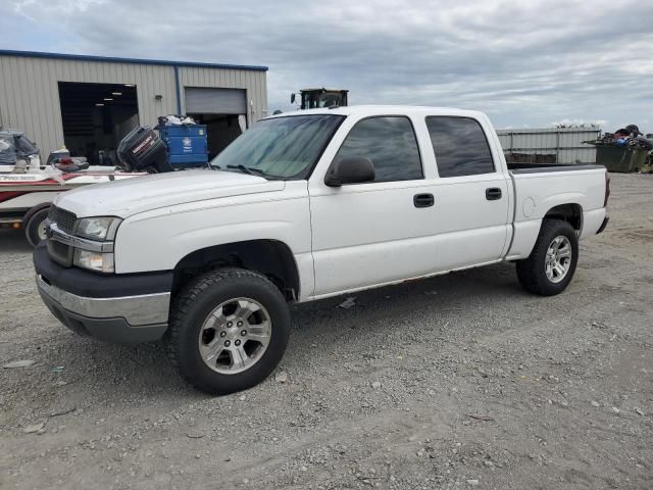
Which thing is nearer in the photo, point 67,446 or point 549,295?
point 67,446

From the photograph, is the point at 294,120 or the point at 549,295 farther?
the point at 549,295

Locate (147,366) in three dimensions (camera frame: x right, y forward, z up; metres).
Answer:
(-1.38, 4.16, -0.94)

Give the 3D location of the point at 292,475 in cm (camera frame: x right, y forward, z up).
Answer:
(-18, 287, -122)

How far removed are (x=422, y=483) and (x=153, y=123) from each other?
70.2ft

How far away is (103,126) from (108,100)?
3922 millimetres

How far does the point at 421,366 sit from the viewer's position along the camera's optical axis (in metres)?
4.15

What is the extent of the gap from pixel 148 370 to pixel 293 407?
1.27m

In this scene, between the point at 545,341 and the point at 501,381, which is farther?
the point at 545,341

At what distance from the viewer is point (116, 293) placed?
10.6ft

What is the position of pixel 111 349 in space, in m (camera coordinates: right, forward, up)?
(-1.77, 4.46, -0.86)

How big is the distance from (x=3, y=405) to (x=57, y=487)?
3.72 feet

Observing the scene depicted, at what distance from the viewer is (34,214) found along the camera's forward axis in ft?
27.1

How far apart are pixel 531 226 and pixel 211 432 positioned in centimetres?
377

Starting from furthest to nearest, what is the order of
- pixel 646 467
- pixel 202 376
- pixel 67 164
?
1. pixel 67 164
2. pixel 202 376
3. pixel 646 467

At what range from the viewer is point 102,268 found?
10.8 feet

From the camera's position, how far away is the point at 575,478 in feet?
9.26

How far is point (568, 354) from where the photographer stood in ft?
14.4

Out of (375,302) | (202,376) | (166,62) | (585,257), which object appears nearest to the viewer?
(202,376)

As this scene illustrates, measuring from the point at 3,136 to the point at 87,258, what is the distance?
8.09 m

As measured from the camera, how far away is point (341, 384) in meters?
3.88

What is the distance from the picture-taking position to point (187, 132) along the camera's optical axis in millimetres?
18859

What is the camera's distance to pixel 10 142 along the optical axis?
9.77 m
